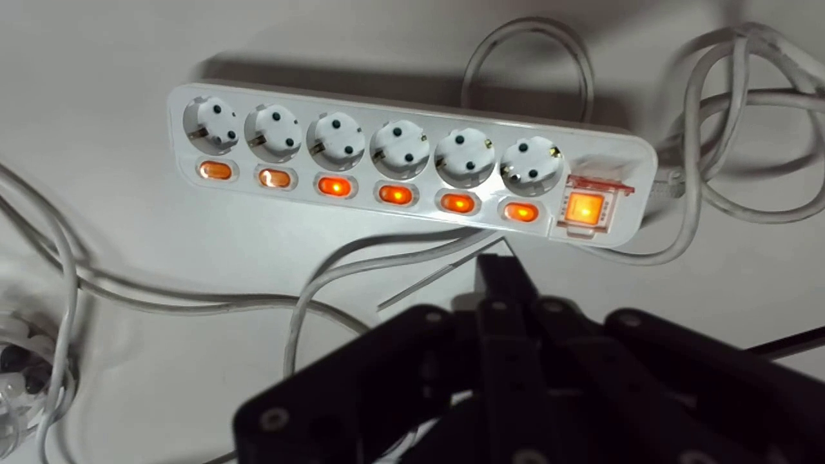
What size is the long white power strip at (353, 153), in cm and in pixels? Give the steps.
Real size ≈ 31.3 cm
Edge pixels: (169, 129), (648, 193)
Size in pixels = √((648 - 169)² + (193 - 129)²) = 483 px
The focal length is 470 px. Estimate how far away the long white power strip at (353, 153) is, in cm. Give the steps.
Distance from the camera = focal length × real size / size in pixels = 470 × 31.3 / 483 = 30.5 cm
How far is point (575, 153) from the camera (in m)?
0.291
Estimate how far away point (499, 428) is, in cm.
7.5
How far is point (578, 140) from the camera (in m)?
0.288
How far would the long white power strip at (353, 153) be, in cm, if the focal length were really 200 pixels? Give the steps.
Distance from the camera = focal length × real size / size in pixels = 200 × 31.3 / 483 = 13.0 cm
